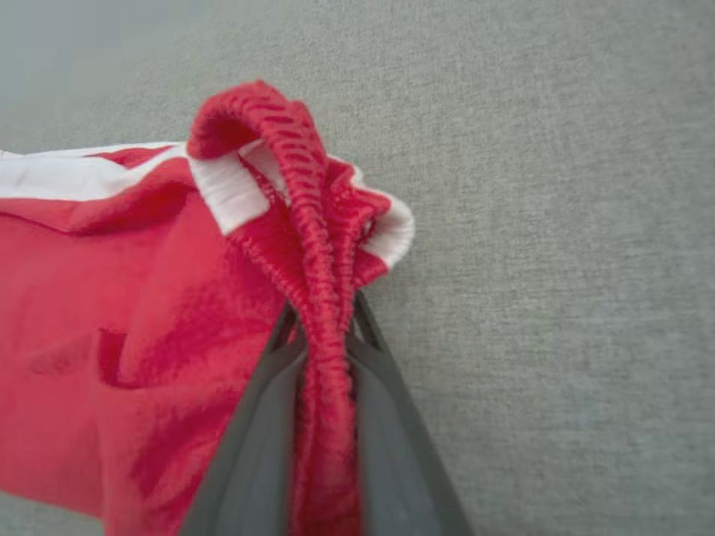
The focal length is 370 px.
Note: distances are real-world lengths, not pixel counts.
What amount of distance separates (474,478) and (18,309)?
0.634 ft

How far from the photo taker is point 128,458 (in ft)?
0.323

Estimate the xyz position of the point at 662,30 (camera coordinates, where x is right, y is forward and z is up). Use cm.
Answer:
(11.0, 14.1, 8.6)

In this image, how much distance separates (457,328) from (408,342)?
0.015 metres

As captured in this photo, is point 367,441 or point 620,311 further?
point 620,311

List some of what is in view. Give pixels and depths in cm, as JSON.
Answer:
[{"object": "garment", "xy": [57, 312], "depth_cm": 14.1}]

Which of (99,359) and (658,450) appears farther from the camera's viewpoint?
(99,359)

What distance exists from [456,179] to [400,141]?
0.095ft

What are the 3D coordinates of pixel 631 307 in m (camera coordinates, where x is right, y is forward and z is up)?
(0.072, 0.105, -0.011)

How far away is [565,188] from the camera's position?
0.123 metres

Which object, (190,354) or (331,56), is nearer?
(190,354)

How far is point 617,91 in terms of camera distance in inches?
5.26

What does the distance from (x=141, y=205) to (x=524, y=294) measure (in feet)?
0.468

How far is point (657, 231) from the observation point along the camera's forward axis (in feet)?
0.366

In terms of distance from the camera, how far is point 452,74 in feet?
0.509

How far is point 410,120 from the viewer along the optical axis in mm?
150

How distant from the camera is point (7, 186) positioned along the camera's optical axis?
0.170m

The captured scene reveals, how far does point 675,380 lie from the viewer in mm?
97
